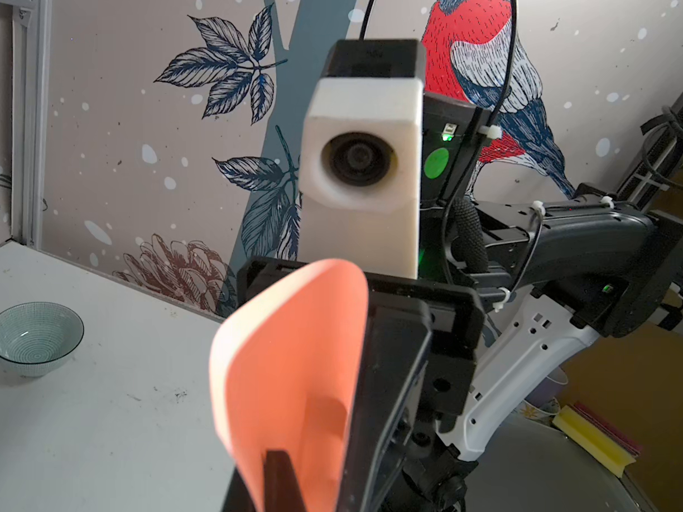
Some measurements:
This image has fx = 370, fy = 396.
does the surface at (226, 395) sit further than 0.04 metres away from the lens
Yes
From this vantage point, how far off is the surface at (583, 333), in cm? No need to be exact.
About 44 centimetres
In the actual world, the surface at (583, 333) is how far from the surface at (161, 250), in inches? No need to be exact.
About 27 inches
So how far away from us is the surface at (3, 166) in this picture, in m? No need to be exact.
About 0.61 metres
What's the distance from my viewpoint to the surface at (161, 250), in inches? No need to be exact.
About 29 inches
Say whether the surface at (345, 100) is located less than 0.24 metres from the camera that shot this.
Yes
